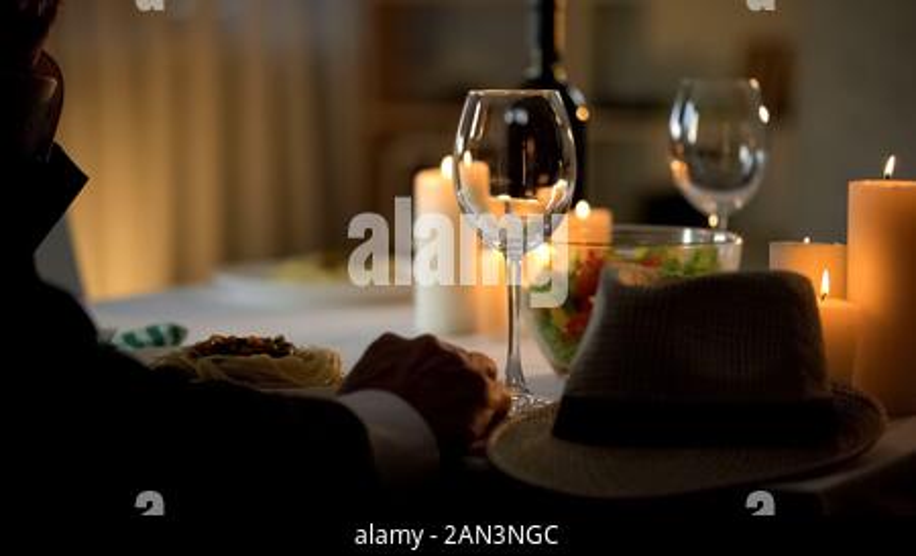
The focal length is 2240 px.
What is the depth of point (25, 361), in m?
1.44
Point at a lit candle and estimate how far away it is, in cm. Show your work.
Position in the image: (438, 296)
Edges: (442, 161), (446, 332)
Size in pixels = √((446 - 442)² + (332 - 161)²) = 171 px
True size ≈ 16.3 cm
Depth = focal length × true size / size in pixels = 2240 × 16.3 / 171 = 213.5 cm
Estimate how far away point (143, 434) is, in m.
1.46
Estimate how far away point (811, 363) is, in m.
1.49
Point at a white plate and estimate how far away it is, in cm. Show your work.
Position in the image: (298, 292)
Edges: (214, 284), (408, 298)
Size in pixels = √((408 - 214)² + (298 - 284)²) = 195 px
True size ≈ 20.1 cm
Depth = focal length × true size / size in pixels = 2240 × 20.1 / 195 = 230.9 cm
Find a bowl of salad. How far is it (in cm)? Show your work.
Position in the image: (625, 259)
Edges: (526, 316), (731, 233)
Size in pixels = √((731 - 526)² + (316 - 233)²) = 221 px
True size ≈ 18.3 cm
Depth = focal length × true size / size in pixels = 2240 × 18.3 / 221 = 185.5 cm
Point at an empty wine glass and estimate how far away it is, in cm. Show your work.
Position in the image: (516, 188)
Edges: (511, 90), (520, 408)
Size in pixels = √((520 - 511)² + (408 - 90)²) = 318 px
True size ≈ 24.2 cm
Depth = focal length × true size / size in pixels = 2240 × 24.2 / 318 = 170.5 cm
